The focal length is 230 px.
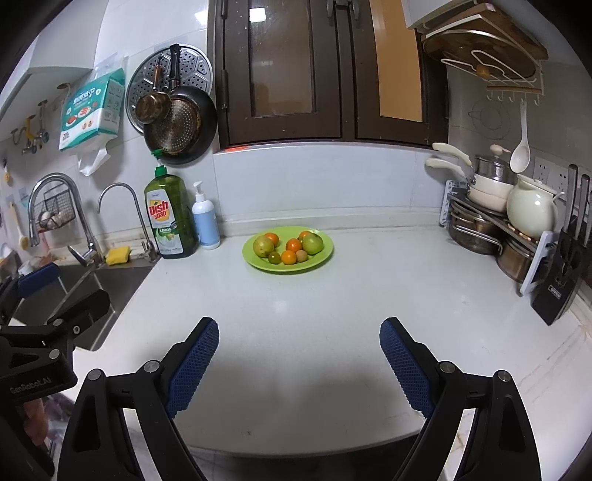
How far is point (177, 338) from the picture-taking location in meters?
0.328

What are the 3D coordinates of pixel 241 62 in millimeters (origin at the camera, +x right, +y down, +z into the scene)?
(-165, -553, 471)

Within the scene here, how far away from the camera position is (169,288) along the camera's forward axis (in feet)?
1.470

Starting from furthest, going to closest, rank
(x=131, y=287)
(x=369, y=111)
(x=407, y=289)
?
(x=369, y=111) > (x=131, y=287) > (x=407, y=289)

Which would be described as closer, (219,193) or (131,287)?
(131,287)

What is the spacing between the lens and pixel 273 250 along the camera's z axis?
1.848ft

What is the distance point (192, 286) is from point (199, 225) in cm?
17.4

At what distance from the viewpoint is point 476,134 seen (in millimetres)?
502

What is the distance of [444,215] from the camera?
64.0 centimetres

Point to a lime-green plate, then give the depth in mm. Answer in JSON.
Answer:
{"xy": [325, 255], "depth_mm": 512}

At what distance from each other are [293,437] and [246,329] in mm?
195

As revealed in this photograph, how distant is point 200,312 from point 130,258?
442 mm

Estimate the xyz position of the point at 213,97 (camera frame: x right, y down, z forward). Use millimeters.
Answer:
(-229, -420, 474)

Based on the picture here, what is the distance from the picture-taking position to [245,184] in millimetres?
602

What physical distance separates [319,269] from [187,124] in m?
0.488

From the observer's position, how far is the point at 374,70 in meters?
0.494

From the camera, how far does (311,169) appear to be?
1.944 ft

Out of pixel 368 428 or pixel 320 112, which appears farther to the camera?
pixel 320 112

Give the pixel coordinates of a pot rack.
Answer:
(497, 220)
